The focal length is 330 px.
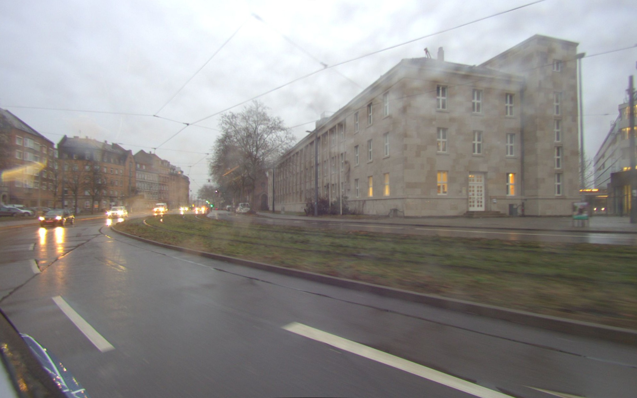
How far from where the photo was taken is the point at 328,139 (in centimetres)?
4461

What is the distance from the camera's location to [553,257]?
8.62 meters

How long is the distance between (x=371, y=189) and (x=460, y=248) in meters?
23.1

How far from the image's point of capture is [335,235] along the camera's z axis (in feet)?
50.1

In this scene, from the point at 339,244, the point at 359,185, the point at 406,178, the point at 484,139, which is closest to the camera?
the point at 339,244

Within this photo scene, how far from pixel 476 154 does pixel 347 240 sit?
68.8 ft

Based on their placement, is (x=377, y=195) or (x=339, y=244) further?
(x=377, y=195)

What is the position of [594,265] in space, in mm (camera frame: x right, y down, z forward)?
(6123, 1439, 7221)

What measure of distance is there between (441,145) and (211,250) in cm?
2312

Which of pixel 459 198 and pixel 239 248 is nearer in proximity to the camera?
pixel 239 248

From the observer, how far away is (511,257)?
8505mm

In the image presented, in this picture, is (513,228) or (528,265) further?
(513,228)

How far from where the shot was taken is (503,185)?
29.2m

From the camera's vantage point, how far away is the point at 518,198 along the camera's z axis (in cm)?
2960

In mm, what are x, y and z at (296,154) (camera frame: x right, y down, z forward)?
(-3312, -8053, 62839)

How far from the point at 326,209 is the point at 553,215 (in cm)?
2028

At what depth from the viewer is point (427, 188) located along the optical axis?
27.0 m

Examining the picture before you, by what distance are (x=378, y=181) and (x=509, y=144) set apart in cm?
1202

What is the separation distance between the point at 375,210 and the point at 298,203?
32950mm

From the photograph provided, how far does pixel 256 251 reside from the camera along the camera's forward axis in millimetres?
9856

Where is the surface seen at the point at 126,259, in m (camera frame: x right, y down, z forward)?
(-5.35, 1.71, 9.50)

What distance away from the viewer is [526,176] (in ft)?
97.1

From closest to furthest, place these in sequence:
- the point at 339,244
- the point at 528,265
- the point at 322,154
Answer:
the point at 528,265
the point at 339,244
the point at 322,154
